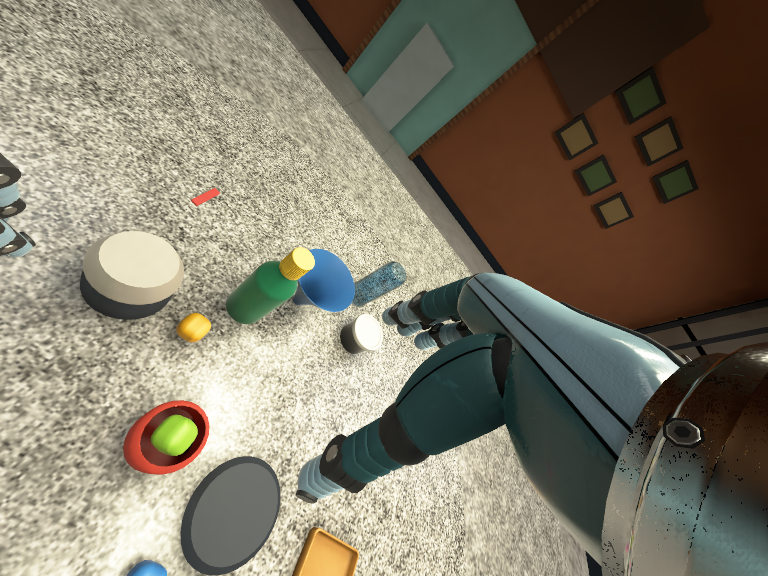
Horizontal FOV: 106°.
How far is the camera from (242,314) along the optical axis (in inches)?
16.91

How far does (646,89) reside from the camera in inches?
104.87

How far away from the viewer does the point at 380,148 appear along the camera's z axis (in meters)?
3.188

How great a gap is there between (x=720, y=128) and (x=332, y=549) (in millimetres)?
4387

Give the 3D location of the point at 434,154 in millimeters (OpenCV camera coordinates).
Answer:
(629, -1664, 3600)

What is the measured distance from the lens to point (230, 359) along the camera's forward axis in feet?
1.396

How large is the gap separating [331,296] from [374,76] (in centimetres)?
360.5

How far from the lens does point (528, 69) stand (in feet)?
9.364

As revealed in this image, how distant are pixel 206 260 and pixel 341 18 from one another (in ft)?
12.501

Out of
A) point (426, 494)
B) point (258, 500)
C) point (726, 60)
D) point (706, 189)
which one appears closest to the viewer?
point (258, 500)

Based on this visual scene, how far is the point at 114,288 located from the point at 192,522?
10.60 inches

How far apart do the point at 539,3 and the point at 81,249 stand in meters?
3.693

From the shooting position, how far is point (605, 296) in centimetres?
409.4

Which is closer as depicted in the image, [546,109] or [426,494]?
[426,494]

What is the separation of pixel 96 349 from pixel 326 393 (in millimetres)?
316

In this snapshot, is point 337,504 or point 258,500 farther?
point 337,504

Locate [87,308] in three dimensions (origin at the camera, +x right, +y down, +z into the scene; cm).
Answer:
(-34.6, 2.4, 33.7)

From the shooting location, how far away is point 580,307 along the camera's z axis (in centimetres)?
432.1

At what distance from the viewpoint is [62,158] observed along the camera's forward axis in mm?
375

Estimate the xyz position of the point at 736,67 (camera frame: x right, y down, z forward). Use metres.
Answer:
(2.998, -1.876, 2.457)

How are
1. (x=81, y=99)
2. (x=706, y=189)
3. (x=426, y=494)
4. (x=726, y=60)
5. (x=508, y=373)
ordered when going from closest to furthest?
1. (x=508, y=373)
2. (x=81, y=99)
3. (x=426, y=494)
4. (x=726, y=60)
5. (x=706, y=189)

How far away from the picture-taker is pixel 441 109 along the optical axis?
3238 mm
